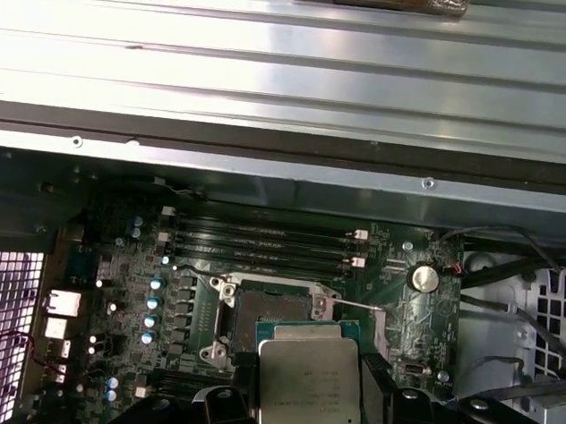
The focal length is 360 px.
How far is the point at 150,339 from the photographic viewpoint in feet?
0.873

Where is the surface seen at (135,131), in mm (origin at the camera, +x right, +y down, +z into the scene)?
(-57, -31, 137)

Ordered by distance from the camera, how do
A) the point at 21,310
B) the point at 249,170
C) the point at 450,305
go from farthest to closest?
the point at 450,305 > the point at 21,310 > the point at 249,170

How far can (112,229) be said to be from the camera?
285 mm

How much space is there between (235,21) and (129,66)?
0.352 ft

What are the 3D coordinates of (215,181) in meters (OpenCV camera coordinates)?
(-0.043, -0.020, 0.228)

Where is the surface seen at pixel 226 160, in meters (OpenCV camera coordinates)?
(-0.022, -0.020, 0.136)

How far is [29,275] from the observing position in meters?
0.235

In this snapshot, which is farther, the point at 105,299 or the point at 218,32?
the point at 218,32

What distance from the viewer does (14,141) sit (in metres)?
0.138

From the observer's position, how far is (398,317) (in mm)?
270

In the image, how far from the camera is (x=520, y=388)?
20.1 centimetres

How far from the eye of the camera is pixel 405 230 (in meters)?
0.280

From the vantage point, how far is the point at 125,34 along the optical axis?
0.333 metres

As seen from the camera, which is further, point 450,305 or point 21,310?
point 450,305

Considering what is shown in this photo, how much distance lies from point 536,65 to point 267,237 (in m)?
0.284

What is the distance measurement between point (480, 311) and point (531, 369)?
54mm

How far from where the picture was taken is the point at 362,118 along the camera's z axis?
0.315 meters

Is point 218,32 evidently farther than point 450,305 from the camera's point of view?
Yes

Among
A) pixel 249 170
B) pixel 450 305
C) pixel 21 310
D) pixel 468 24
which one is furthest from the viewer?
pixel 468 24

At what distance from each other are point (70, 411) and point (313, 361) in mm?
229

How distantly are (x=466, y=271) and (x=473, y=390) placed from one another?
0.303 feet

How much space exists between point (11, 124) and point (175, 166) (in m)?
0.068
